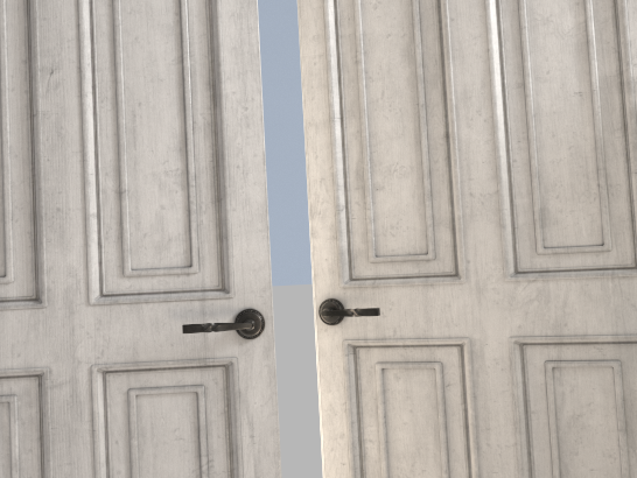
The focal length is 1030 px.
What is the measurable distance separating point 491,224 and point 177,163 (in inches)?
35.4

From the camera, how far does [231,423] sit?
108 inches

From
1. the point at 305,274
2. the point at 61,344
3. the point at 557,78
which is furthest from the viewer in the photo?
the point at 305,274

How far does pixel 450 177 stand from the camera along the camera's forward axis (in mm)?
3001

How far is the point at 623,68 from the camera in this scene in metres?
2.82

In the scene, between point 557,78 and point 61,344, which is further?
point 557,78

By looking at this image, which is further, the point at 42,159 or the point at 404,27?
the point at 404,27

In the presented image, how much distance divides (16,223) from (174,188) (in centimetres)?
43

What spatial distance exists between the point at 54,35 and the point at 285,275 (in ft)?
137

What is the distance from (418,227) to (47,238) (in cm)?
106

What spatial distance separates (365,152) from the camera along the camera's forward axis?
309 cm

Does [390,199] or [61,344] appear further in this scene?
[390,199]

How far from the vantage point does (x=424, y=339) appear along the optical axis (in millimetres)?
3008

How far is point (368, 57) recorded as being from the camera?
10.1 feet

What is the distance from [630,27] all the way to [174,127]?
1264 mm

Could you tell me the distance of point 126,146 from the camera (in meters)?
2.75

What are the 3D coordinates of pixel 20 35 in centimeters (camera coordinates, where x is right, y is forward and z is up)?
(-80, 274, 55)

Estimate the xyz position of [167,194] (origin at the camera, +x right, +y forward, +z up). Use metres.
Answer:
(-0.40, 2.75, 0.12)

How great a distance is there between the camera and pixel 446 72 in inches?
118

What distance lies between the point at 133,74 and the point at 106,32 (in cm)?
14

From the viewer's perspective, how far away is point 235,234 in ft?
8.97

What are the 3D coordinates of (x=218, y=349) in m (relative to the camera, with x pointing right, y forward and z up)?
(-0.26, 2.73, -0.29)

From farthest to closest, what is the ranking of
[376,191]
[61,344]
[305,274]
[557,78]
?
[305,274]
[376,191]
[557,78]
[61,344]
